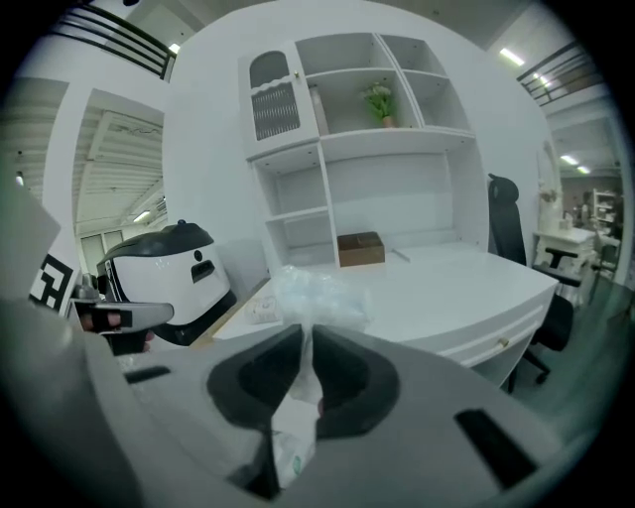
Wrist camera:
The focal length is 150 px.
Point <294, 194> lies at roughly 29.0 in from the camera.
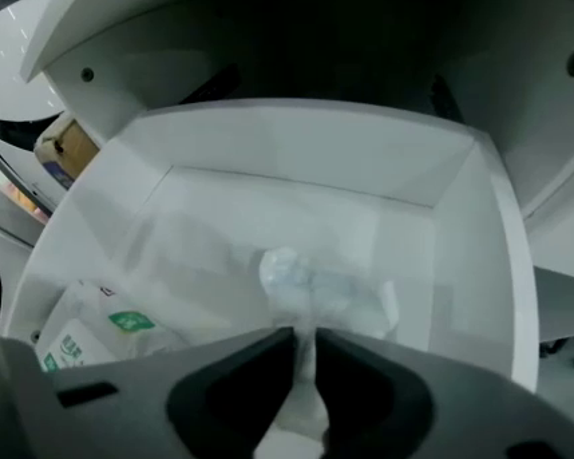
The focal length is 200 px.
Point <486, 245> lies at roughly 2.8 in from the camera.
